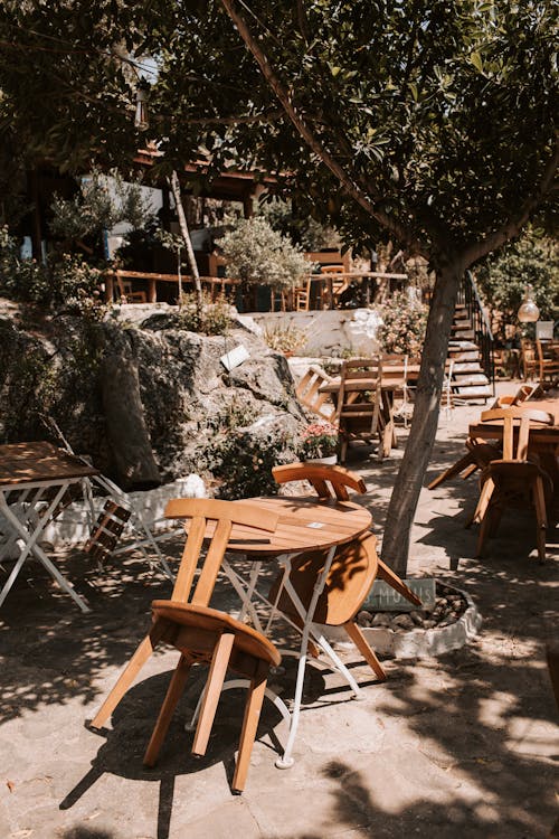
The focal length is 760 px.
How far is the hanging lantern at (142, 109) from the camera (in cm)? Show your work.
Edge pixels: (140, 83), (140, 128)
Actual size ≈ 31.1 cm
Size in the image = 128 - 83 = 45 px
Distance = focal length × actual size / size in the image = 760 × 31.1 / 45 = 525.2 cm
